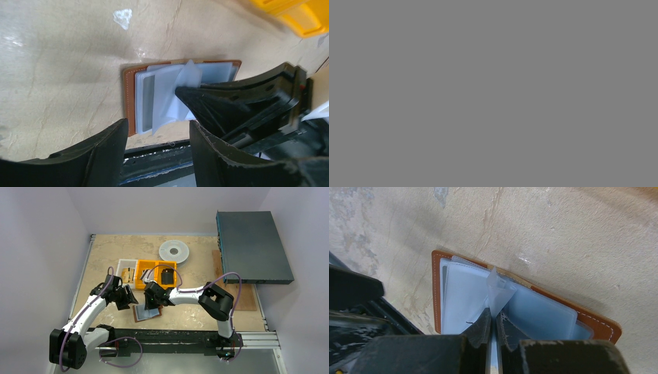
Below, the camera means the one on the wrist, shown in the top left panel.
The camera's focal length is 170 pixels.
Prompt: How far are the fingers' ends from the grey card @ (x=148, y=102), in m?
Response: 0.060 meters

